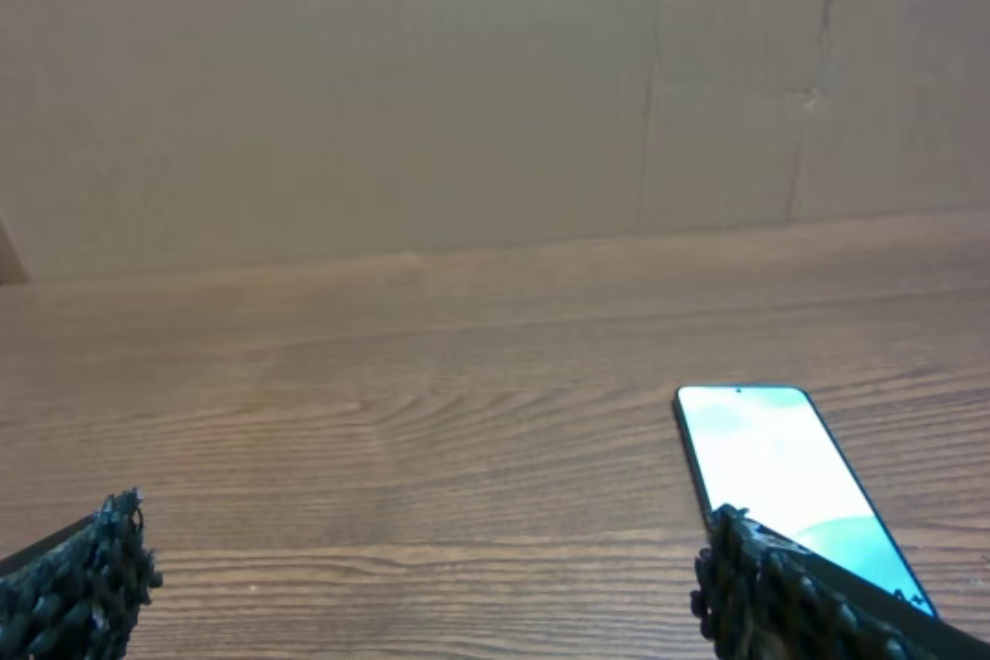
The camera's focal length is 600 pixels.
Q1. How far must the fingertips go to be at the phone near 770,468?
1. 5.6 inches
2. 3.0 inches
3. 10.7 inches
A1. 3

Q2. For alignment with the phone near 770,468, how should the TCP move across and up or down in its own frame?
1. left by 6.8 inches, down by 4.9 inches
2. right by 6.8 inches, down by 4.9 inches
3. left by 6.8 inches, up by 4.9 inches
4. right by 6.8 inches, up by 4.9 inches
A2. 2

